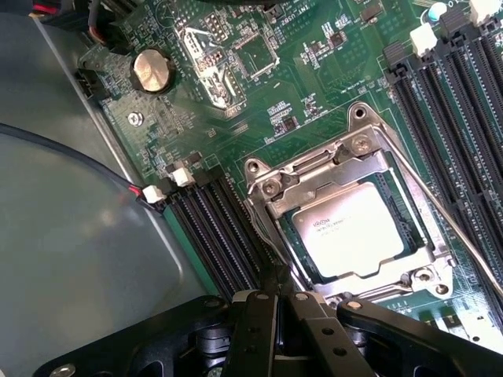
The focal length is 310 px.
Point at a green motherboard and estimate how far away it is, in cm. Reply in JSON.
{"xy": [295, 64], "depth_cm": 14.0}
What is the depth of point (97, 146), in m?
0.163
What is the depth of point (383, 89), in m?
0.134
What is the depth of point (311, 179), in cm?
14.6
